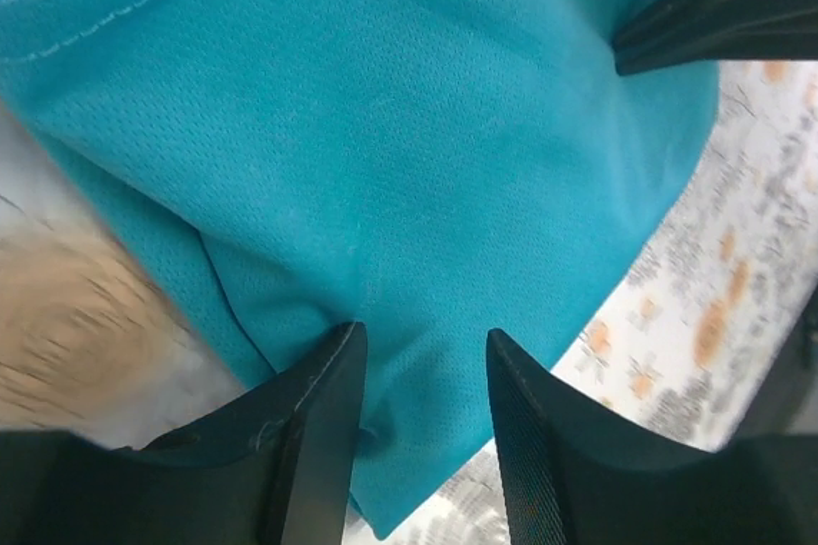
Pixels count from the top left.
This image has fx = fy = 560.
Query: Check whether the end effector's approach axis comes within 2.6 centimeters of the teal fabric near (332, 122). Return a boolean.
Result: false
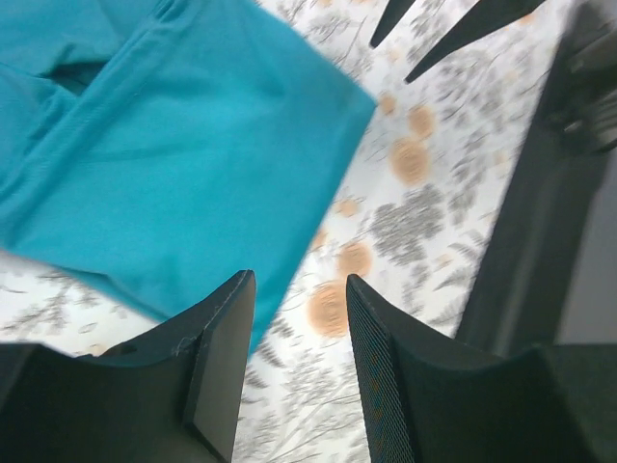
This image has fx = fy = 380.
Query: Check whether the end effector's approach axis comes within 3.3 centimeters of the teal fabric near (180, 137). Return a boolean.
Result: false
